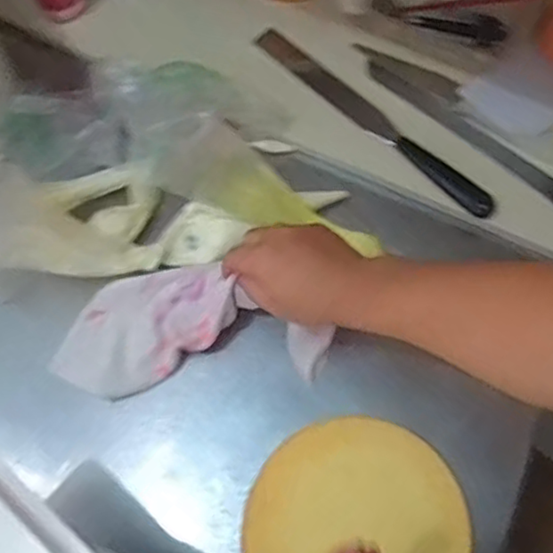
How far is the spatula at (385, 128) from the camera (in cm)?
69.5
